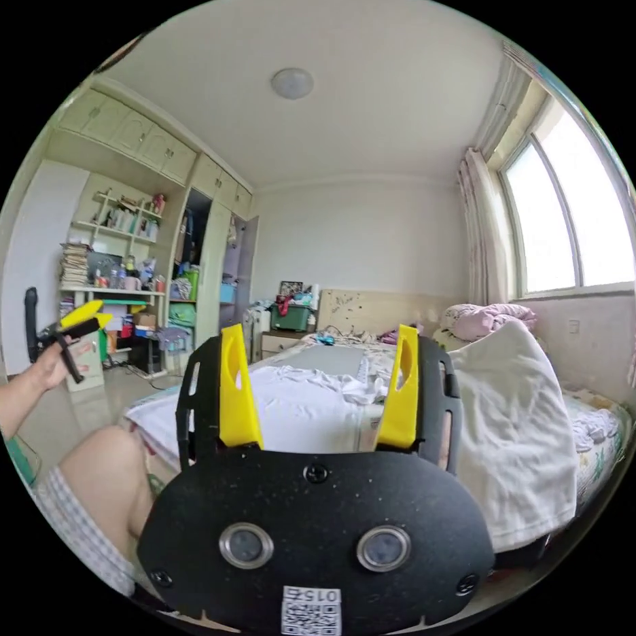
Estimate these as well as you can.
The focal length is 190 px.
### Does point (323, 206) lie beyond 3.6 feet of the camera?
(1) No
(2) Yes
2

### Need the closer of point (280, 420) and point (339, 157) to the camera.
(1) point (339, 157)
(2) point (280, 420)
2

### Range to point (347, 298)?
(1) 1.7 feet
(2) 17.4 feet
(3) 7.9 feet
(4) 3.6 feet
3

